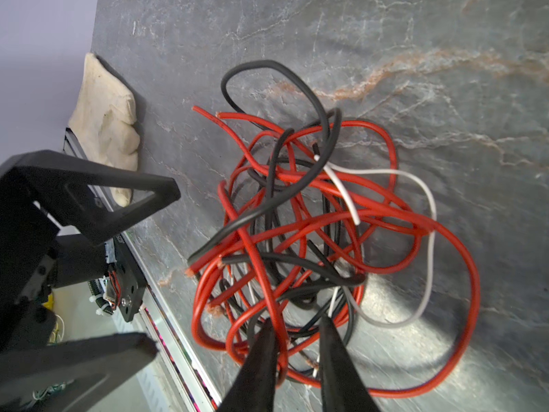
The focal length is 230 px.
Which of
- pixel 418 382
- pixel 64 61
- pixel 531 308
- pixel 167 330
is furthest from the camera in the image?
pixel 64 61

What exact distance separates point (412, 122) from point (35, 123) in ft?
2.181

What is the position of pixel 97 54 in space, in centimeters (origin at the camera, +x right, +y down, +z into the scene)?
(-28.6, -23.4, 40.2)

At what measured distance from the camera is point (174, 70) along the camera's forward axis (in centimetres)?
25.4

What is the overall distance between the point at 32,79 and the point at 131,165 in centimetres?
33.0

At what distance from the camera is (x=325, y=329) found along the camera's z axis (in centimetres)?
8.4

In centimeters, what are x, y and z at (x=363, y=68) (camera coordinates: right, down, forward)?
(5.1, -7.4, 12.5)

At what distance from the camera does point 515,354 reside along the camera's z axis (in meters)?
0.090

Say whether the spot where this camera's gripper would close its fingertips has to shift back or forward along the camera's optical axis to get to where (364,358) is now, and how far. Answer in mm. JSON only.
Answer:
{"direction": "forward", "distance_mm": 37}

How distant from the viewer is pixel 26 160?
14.8 cm

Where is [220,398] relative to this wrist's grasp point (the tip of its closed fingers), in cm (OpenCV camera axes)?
(-5.7, 12.1, 13.3)

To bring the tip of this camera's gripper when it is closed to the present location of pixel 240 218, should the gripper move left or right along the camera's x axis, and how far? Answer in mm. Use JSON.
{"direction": "left", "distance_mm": 20}

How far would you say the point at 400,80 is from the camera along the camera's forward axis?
0.113 meters

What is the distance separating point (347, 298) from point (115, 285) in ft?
1.119

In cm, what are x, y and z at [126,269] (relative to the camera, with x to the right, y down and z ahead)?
(-19.0, 7.7, 32.7)

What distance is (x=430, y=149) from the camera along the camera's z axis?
106mm

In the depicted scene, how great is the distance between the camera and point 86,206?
170 millimetres

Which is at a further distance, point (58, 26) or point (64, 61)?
point (64, 61)

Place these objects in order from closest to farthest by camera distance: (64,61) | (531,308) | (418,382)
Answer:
(531,308), (418,382), (64,61)

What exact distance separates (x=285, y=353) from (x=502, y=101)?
130mm

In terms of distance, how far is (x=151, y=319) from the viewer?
315 millimetres

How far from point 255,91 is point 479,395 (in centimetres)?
21.3

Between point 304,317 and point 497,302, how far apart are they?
0.105 metres

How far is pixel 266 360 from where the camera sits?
0.071 m

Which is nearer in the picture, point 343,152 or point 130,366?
point 130,366

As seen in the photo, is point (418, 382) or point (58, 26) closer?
point (418, 382)

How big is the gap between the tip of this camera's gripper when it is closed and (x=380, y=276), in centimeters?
5.9
